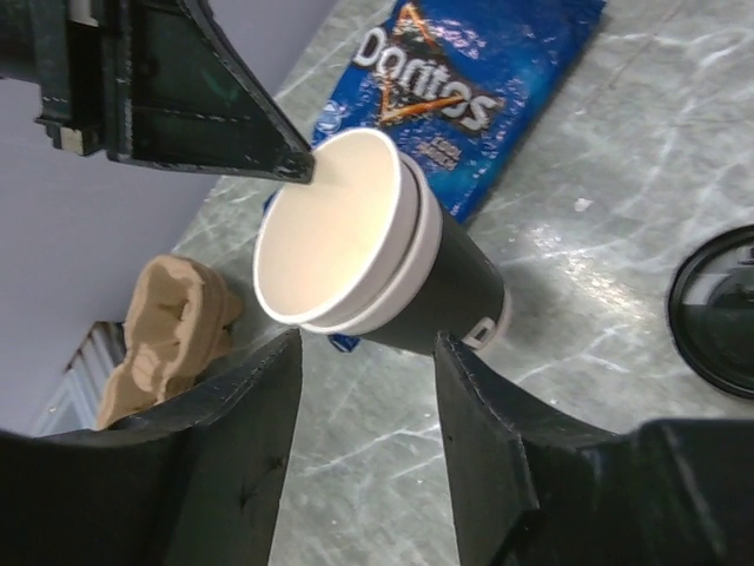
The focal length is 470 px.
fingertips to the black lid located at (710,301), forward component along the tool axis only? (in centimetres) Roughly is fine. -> Something like 8 cm.
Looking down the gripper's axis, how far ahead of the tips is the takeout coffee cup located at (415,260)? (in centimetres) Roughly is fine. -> 4 cm in the pointing direction.
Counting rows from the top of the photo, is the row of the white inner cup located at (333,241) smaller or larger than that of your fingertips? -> The row number is smaller for the white inner cup located at (333,241).
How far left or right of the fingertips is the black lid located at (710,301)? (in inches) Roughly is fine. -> About 7 in right, I think.
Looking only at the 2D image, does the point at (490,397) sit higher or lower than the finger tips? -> In the 2D image, the point at (490,397) appears lower than the finger tips.
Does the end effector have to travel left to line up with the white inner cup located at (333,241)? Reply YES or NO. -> YES
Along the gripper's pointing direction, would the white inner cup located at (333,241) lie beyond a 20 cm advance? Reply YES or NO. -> NO
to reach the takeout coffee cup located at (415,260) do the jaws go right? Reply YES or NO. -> YES
